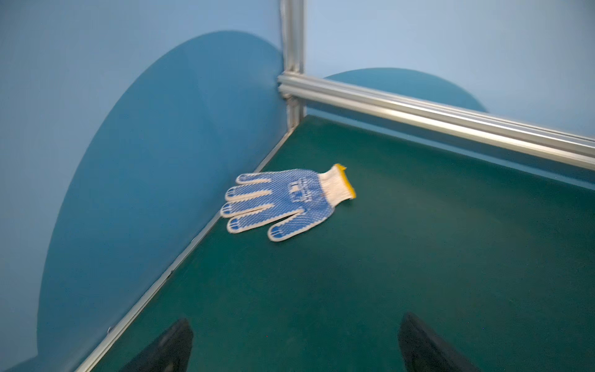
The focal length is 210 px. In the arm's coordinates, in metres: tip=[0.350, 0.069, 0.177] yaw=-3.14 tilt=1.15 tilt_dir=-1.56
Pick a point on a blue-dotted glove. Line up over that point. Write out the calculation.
Blue-dotted glove: at (283, 202)
Where the gripper would land: (295, 352)
Error right in the picture ≈ -0.018 m
Error up in the picture ≈ 0.184 m
Picture right, in the arm's axes = (cos(yaw), sin(yaw)) = (cos(-3.14), sin(-3.14)) = (-1.000, -0.002)
Picture up, in the arm's axes = (-sin(yaw), cos(yaw)) = (0.002, -1.000)
Move = error right * picture right + error up * picture up = -0.018 * (-1.000, -0.002) + 0.184 * (0.002, -1.000) = (0.018, -0.184) m
New position = tip + move = (0.350, 0.069) + (0.018, -0.184) = (0.368, -0.115) m
Distance to move = sqrt(0.018^2 + (-0.184)^2) = 0.185 m
Lined up already (within 0.02 m)? 0.185 >= 0.02, so no
